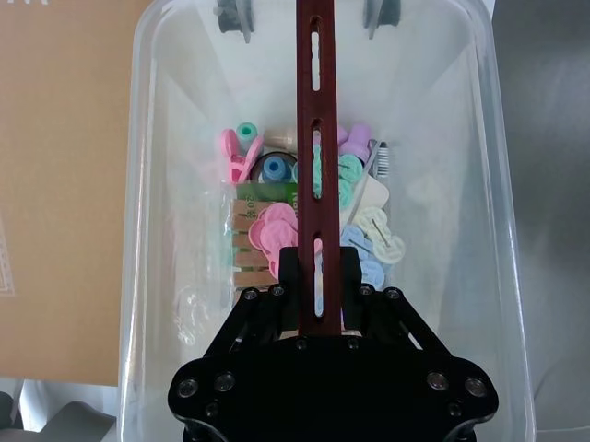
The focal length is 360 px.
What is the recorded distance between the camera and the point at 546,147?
91.2cm

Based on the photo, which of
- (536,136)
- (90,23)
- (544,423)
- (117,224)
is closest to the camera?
(90,23)

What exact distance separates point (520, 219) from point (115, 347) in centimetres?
99.2

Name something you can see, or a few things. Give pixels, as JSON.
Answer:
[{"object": "handle bar", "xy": [315, 138]}, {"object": "tub", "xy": [148, 231]}]

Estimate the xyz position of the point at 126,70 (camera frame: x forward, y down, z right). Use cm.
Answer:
(38.9, -16.4, -18.0)

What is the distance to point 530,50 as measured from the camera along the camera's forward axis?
0.85 meters

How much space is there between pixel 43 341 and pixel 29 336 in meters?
0.02

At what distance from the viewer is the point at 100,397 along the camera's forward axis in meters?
0.67

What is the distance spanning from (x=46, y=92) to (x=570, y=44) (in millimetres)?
1063

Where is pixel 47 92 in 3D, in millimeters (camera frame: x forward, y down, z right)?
(399, -144, -274)

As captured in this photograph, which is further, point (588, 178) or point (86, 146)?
point (588, 178)

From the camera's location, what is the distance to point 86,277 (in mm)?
462

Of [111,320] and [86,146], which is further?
[111,320]

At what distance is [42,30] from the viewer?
0.38 m

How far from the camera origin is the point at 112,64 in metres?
0.39

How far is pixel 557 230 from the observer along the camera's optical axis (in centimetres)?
96.3

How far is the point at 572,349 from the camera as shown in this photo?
104.1 cm

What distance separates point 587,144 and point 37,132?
1151 millimetres
